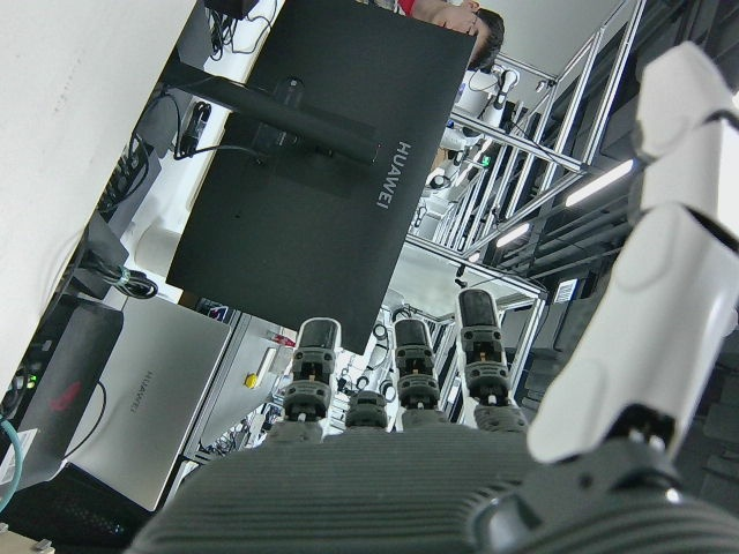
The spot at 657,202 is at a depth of 9.7 cm.
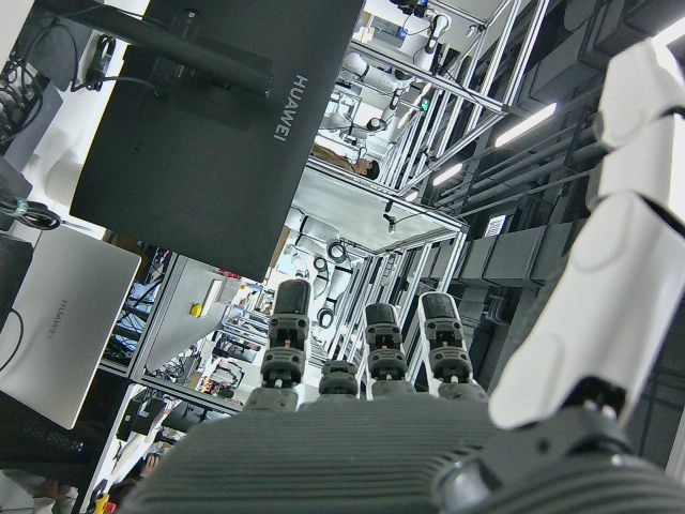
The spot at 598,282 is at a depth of 9.1 cm.
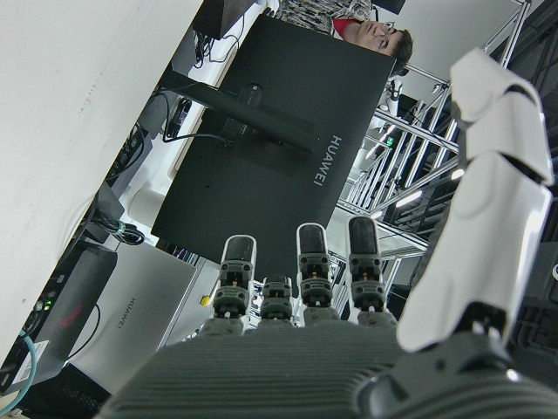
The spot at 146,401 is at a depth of 8.9 cm.
